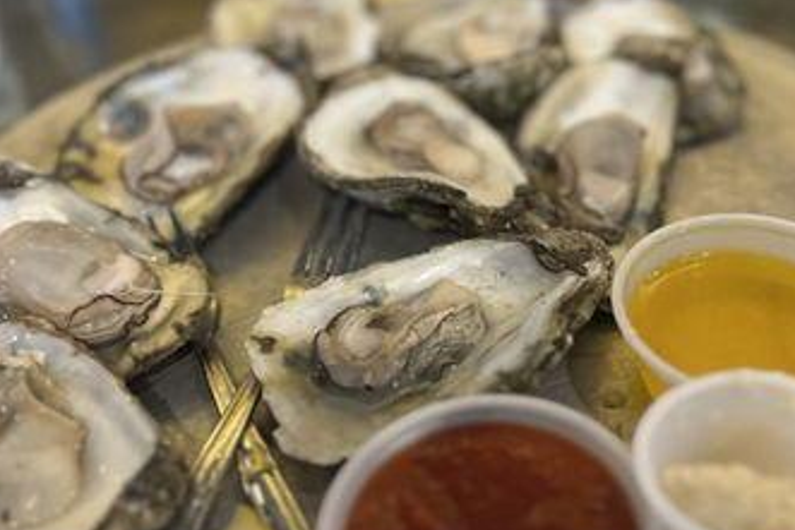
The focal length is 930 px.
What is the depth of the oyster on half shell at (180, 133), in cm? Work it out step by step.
Opposite edges: (250, 49), (128, 215)
Physical span ≈ 6.7 cm
Span in pixels = √((250 − 128)² + (215 − 49)²) = 206 px
Depth = focal length × physical span / span in pixels = 930 × 6.7 / 206 = 30.2 cm
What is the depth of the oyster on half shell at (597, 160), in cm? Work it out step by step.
Opposite edges: (610, 58), (610, 241)
Physical span ≈ 5.7 cm
Span in pixels = 241 − 58 = 183 px
Depth = focal length × physical span / span in pixels = 930 × 5.7 / 183 = 29.0 cm
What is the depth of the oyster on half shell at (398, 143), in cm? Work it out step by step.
Opposite edges: (310, 112), (520, 206)
Physical span ≈ 7.0 cm
Span in pixels = √((520 − 310)² + (206 − 112)²) = 230 px
Depth = focal length × physical span / span in pixels = 930 × 7.0 / 230 = 28.3 cm
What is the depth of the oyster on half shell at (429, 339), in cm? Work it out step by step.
Opposite edges: (262, 400), (611, 255)
Physical span ≈ 9.5 cm
Span in pixels = √((611 − 262)² + (400 − 255)²) = 378 px
Depth = focal length × physical span / span in pixels = 930 × 9.5 / 378 = 23.4 cm
